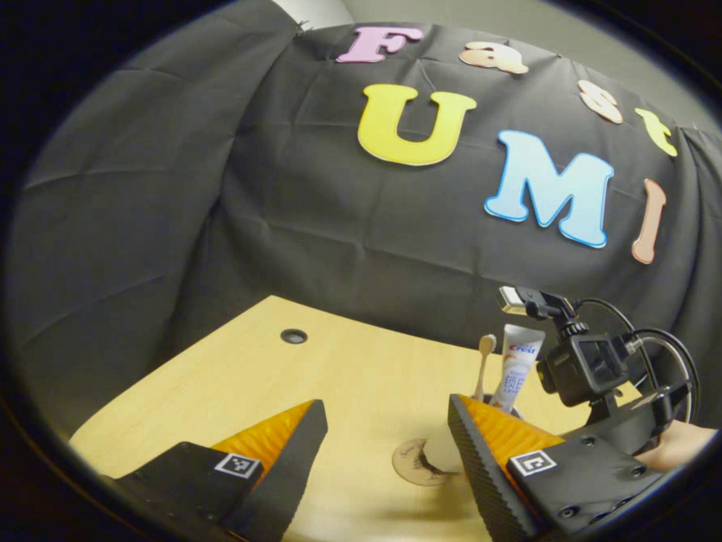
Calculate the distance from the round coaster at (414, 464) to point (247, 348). 35.3 centimetres.
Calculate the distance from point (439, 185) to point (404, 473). 78.4 centimetres.
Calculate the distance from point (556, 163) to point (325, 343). 90.3 centimetres.
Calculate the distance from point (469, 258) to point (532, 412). 52.3 centimetres.
